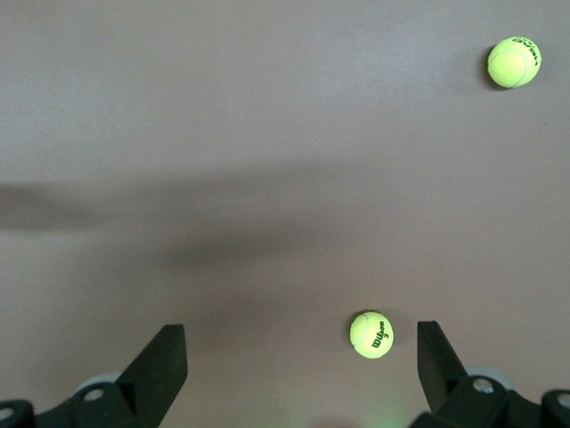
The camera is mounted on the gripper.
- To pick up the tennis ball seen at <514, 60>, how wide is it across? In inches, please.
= 2.6
